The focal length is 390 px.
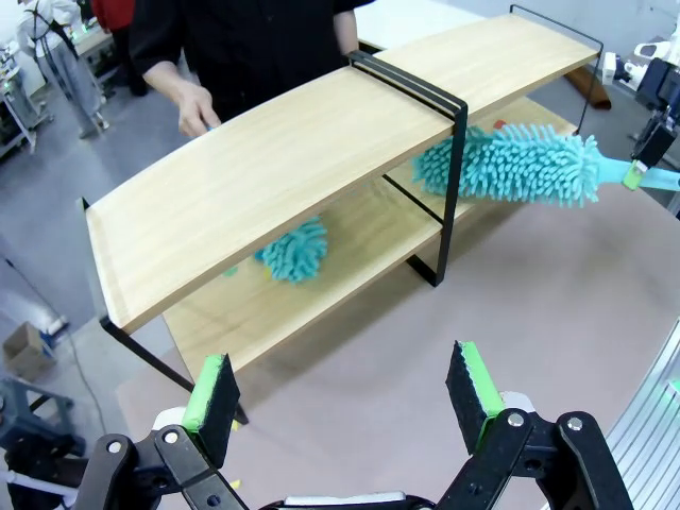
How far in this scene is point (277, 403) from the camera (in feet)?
1.907

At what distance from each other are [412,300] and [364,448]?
264 mm

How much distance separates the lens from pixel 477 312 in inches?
24.65

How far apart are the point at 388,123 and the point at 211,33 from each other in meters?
0.513

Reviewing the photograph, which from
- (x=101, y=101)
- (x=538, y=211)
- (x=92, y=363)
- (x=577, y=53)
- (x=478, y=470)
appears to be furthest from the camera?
(x=101, y=101)

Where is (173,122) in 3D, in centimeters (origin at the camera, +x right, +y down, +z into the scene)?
(-137.0, -113.7, 283.8)

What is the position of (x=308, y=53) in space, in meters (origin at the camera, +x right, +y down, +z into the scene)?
(-0.069, -0.454, 0.761)

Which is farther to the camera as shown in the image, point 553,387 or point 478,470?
point 553,387

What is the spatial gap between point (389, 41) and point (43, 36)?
291.9cm

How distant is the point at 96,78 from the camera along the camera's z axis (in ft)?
10.223

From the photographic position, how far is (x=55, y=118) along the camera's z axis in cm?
357.1

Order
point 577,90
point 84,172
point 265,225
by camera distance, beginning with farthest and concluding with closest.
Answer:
1. point 84,172
2. point 577,90
3. point 265,225

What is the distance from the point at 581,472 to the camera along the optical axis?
70 mm

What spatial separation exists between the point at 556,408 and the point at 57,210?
3273 millimetres

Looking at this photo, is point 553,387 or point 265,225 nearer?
point 265,225

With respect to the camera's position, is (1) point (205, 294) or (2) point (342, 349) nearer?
(1) point (205, 294)

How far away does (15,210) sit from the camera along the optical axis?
102.81 inches

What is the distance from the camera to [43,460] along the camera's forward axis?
1100 millimetres

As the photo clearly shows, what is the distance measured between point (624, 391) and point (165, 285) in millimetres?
689

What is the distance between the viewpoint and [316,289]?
0.505 metres

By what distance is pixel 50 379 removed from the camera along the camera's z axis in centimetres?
162.9

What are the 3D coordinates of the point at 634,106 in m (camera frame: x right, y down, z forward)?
(2.299, -1.200, 2.200)

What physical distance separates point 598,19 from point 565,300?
2.484 m
